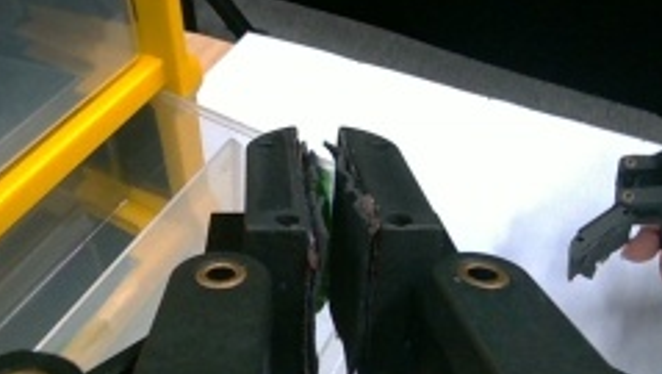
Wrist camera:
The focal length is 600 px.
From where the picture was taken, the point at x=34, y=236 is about 27.1 cm away.
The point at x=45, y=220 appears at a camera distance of 27.7 cm.
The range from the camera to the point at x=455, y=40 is 157.5 cm.
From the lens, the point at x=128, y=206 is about 28.7 cm away.
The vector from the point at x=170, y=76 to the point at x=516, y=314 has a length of 18.4 cm.
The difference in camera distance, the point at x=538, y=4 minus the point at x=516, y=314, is 135.4 cm.
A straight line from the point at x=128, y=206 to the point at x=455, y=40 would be 140.7 cm long.
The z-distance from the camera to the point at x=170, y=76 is 22.4 cm.
